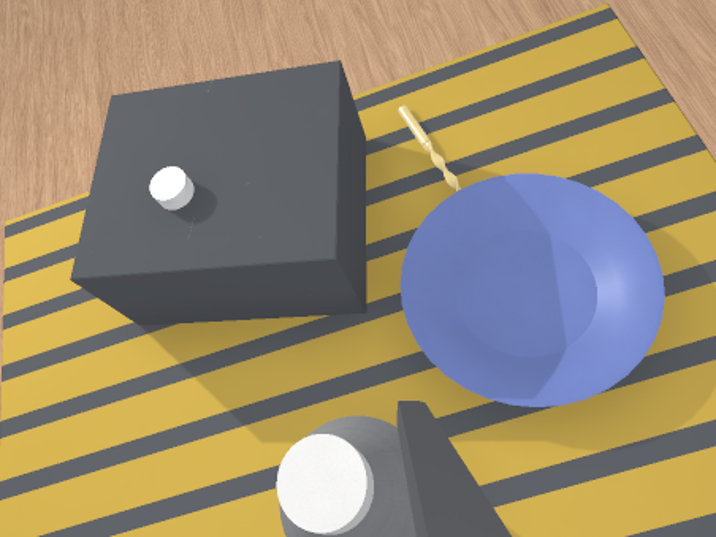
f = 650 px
Distance from the fingertips to the bottle: 10.7 cm.
Relative to the gripper, the cap is on the left.
To be level with the box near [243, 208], the gripper must still advance 26.0 cm.
